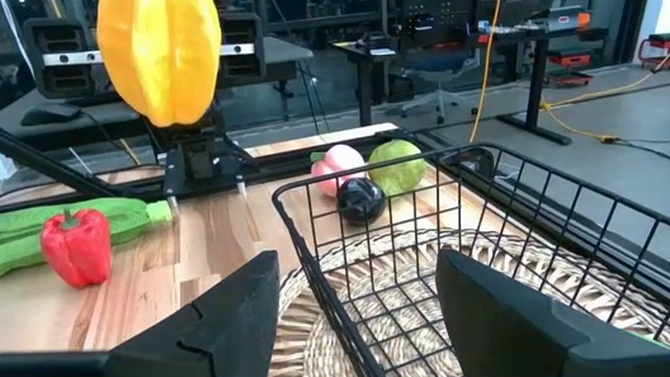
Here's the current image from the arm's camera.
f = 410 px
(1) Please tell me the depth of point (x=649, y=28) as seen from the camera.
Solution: About 388.6 cm from the camera.
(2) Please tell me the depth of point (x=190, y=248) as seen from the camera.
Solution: About 49.9 cm from the camera.
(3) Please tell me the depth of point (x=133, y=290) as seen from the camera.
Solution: About 43.2 cm from the camera.
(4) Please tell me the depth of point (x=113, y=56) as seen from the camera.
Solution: About 30.2 cm from the camera.
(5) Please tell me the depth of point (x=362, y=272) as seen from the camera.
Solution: About 43.1 cm from the camera.
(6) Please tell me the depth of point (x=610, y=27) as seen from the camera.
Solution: About 396.3 cm from the camera.
